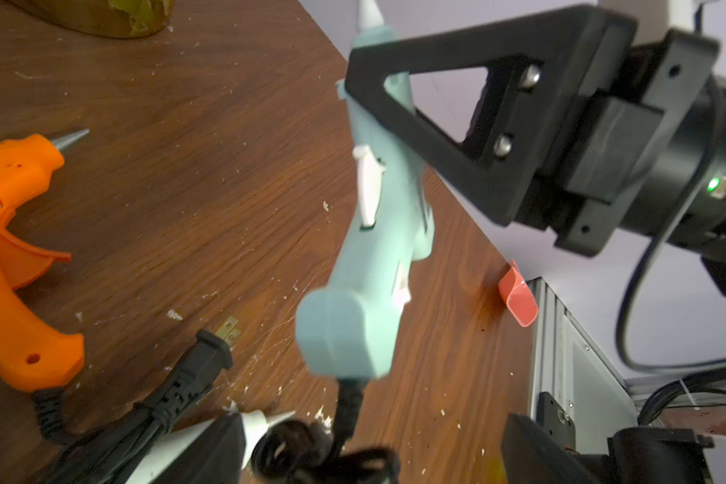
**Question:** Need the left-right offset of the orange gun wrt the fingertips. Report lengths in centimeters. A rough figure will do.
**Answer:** Left 17 centimetres.

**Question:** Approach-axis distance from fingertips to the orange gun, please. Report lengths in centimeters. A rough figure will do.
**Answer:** About 7 centimetres.

